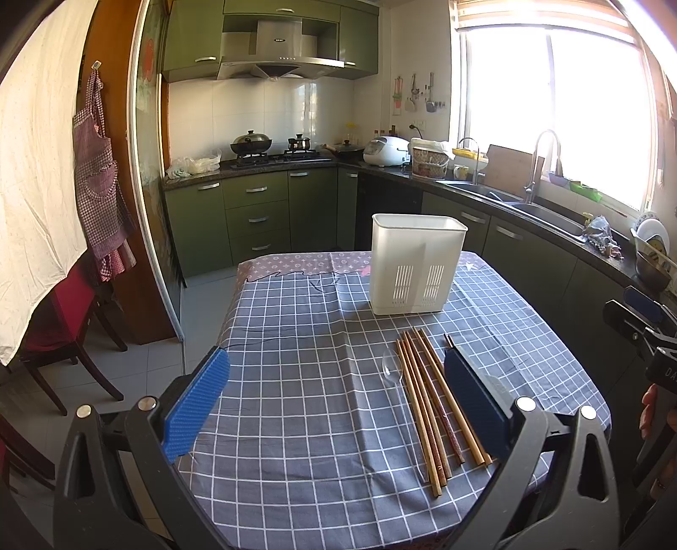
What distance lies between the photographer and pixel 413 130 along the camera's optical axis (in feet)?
5.721

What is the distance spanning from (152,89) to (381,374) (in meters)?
1.885

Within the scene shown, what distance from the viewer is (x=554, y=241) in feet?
2.159

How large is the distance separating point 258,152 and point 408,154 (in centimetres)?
108.8

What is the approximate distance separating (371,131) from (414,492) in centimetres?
242.2

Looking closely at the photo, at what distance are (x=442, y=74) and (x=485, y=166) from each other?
779 mm

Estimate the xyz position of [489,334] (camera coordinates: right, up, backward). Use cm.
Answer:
(26.1, -9.7, -38.0)

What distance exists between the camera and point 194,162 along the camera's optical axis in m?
1.547

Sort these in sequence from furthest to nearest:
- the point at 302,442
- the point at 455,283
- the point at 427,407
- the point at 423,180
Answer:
1. the point at 423,180
2. the point at 455,283
3. the point at 427,407
4. the point at 302,442

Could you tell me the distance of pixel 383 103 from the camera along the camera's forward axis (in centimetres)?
186.2

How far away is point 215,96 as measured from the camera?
1.583 meters

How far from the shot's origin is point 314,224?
6.656 ft

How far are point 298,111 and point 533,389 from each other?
2.456 meters

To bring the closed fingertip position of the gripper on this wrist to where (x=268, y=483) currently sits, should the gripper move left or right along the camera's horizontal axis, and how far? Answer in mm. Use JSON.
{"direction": "left", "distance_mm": 67}

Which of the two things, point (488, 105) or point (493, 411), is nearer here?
point (493, 411)

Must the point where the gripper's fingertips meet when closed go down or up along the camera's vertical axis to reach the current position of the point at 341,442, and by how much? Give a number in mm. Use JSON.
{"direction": "down", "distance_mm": 144}

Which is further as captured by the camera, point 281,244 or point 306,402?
point 281,244

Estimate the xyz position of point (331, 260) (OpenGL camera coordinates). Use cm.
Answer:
(-1.1, 3.9, -60.3)

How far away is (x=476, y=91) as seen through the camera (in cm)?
128.0

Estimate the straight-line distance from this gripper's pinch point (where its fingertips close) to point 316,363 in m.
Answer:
0.227

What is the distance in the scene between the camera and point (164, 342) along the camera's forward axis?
4.122ft

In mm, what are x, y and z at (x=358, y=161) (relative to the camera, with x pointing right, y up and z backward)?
(162, 848, -1781)

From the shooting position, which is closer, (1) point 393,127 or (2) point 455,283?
(2) point 455,283

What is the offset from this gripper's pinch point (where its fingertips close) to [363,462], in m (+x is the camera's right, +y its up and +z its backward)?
(0.028, -0.156, -0.088)

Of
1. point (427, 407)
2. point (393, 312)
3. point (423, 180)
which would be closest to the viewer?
point (427, 407)

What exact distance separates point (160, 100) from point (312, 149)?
141.1 cm

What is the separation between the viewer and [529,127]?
1.043 m
